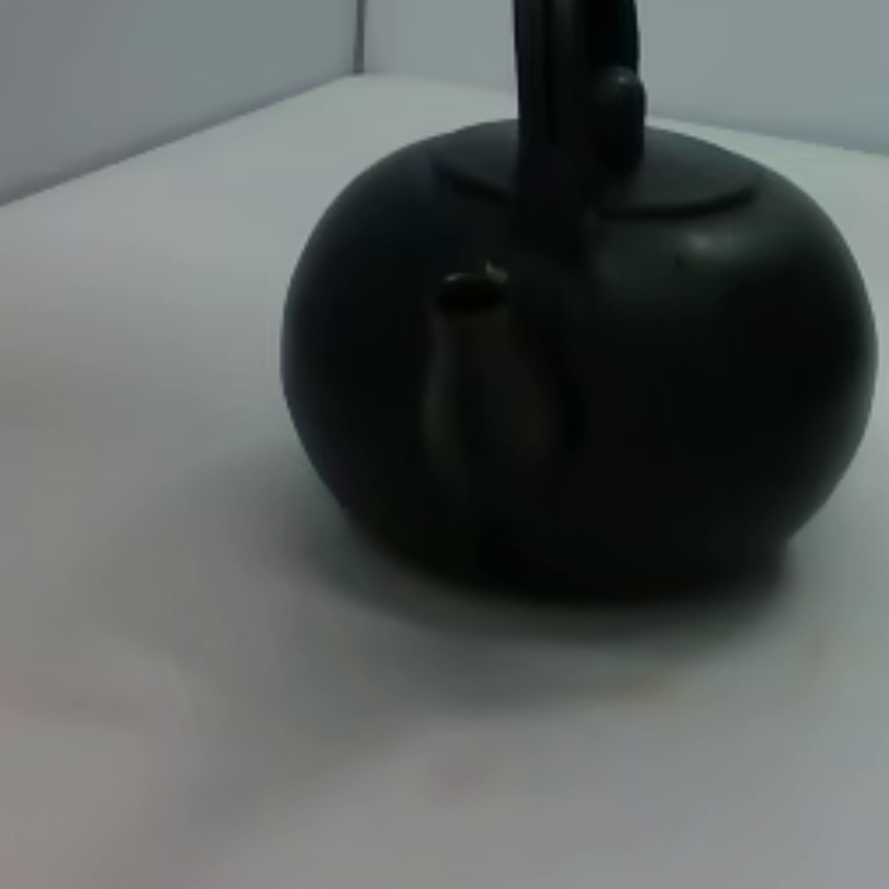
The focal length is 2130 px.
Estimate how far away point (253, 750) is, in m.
0.394
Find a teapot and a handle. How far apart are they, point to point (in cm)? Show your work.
Teapot: at (586, 334), depth ≈ 42.1 cm
Handle: at (586, 106), depth ≈ 43.5 cm
Offset across the image ≈ 4.6 cm
Depth offset = 43.5 − 42.1 = 1.4 cm
Total distance = √(offset across the image² + depth offset²) = √(4.6² + 1.4²) = 4.8 cm
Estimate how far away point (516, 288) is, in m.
0.424
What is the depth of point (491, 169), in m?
0.455
